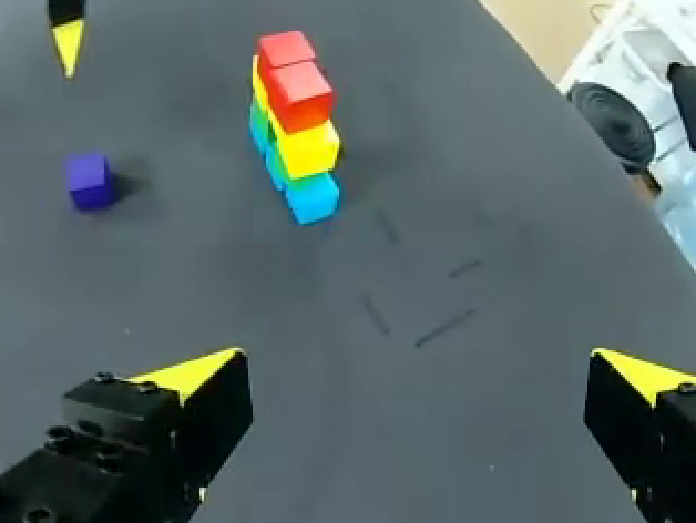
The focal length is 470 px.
What's the distance to the purple cube at [91, 178] from the camera position? around 30 cm
Give me the depth of the surface at [253, 428]. around 29 cm
I'd like the distance from the camera to the surface at [646, 78]. around 126 cm
What's the distance from my viewpoint to the surface at [639, 391]? around 8 cm
How much is the distance from the purple cube at [91, 178] to the surface at [639, 391]? around 34 cm
Looking at this photo, what's the depth of the surface at [262, 173]? around 37 cm
How far away from the viewer does the surface at [262, 91] sit? around 31 cm
Tell me: the surface at [138, 497] or the surface at [275, 484], which is nearer the camera? the surface at [138, 497]
